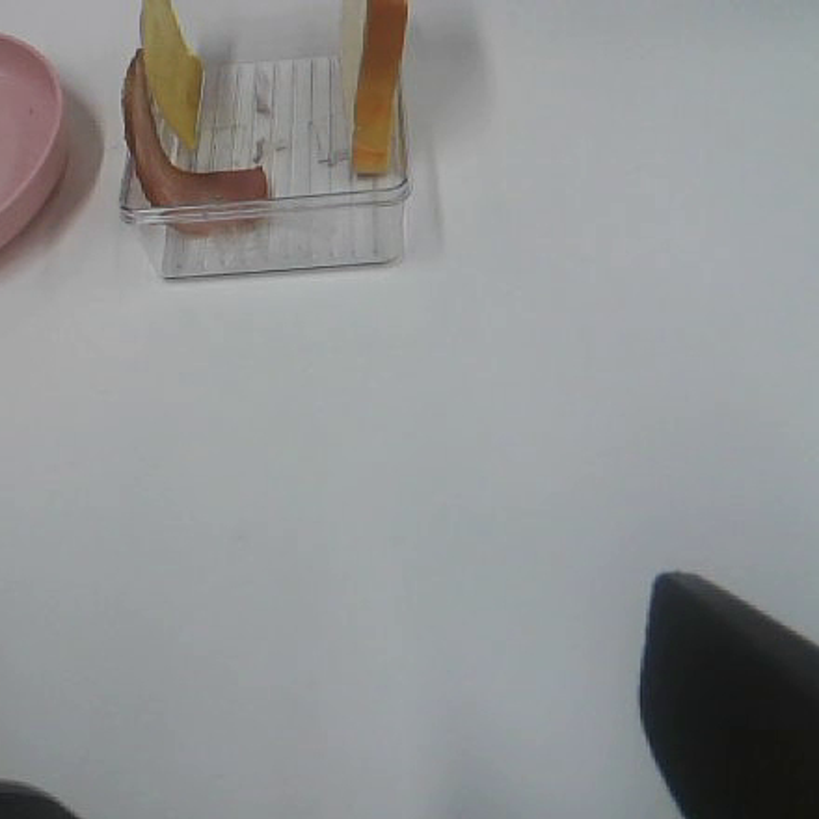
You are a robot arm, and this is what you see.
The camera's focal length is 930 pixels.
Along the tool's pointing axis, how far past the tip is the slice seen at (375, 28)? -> 348 millimeters forward.
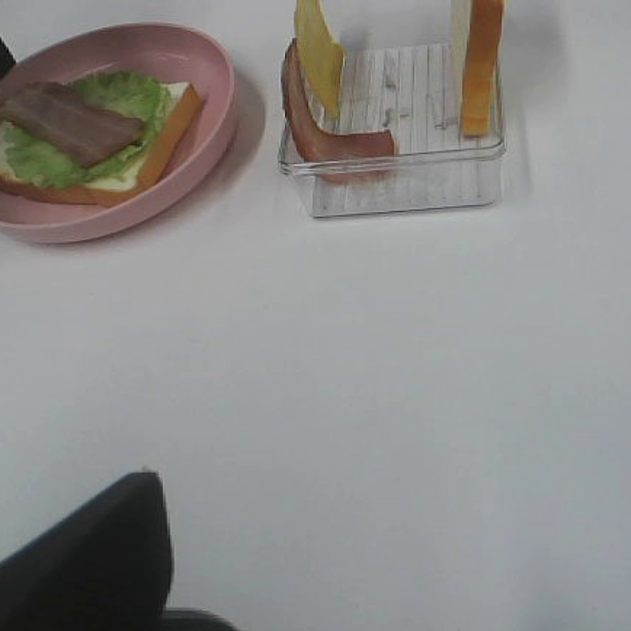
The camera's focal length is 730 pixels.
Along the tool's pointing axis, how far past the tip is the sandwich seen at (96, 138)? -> 396 millimeters forward.
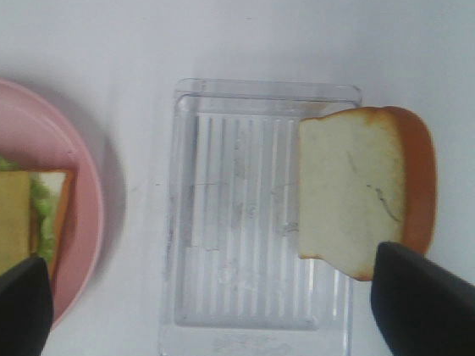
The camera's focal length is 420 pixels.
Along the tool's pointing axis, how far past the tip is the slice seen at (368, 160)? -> 127 millimeters forward.
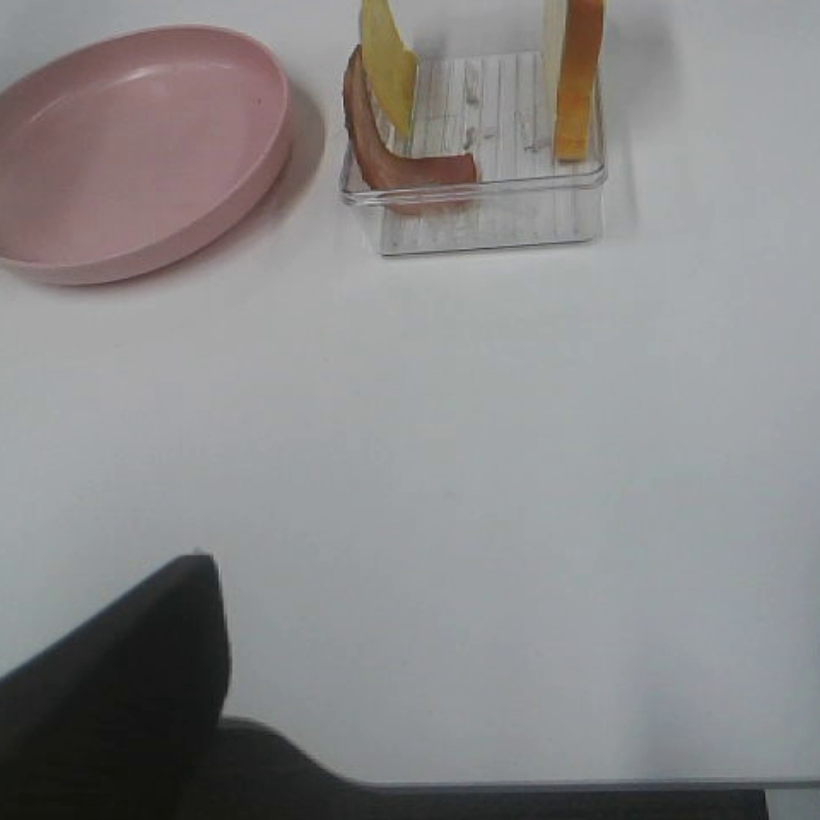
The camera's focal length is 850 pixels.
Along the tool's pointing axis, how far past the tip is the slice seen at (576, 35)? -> 351 millimeters forward.
